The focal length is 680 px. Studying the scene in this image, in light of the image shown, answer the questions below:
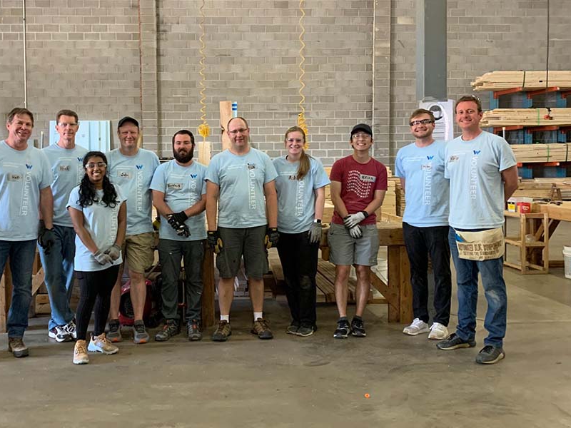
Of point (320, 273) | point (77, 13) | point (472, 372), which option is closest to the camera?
point (472, 372)

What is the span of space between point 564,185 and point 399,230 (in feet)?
29.4

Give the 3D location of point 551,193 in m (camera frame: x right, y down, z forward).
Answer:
(4.93, -0.38, 12.92)

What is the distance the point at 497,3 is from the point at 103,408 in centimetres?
1278

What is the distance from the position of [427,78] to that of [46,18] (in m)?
9.22

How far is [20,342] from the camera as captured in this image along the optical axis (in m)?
4.63

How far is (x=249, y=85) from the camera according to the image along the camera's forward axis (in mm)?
13419

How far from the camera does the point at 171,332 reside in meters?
5.11

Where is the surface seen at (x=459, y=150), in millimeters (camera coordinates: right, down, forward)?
(1135, -418, 4519)

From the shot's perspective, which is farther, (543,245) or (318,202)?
(543,245)

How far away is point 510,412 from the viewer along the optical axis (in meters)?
3.59

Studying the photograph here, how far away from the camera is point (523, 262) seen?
8.23 m

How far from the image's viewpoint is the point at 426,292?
207 inches

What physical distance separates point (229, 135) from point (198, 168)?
1.13 ft

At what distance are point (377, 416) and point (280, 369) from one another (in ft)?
3.17

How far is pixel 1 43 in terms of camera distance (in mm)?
12809

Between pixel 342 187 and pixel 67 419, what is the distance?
267 centimetres

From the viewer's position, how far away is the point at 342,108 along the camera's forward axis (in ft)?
45.0

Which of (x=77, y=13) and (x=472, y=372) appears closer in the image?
(x=472, y=372)

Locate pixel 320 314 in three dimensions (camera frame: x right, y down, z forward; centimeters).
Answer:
(30, 89, 604)

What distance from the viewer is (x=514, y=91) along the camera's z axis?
13.7 meters

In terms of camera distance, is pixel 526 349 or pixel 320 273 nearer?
pixel 526 349

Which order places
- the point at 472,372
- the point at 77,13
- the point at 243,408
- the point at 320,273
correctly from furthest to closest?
the point at 77,13, the point at 320,273, the point at 472,372, the point at 243,408
